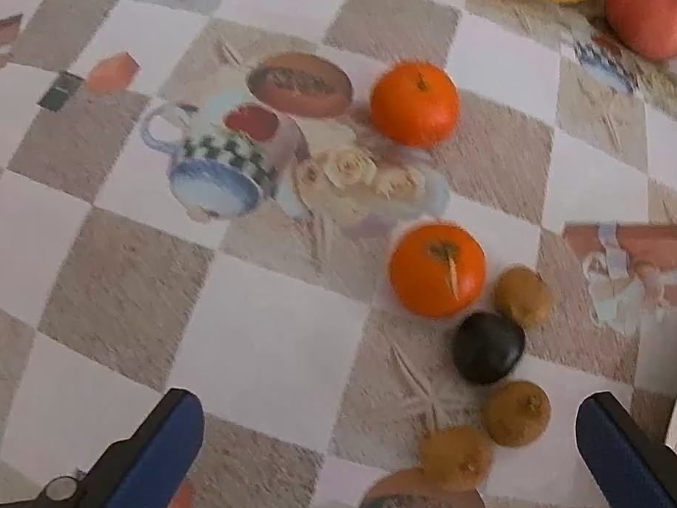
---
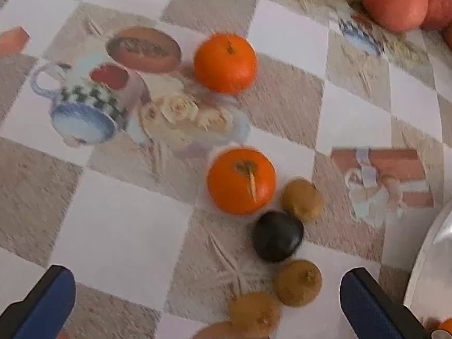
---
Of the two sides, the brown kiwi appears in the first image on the right.
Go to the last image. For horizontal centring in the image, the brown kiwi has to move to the left.
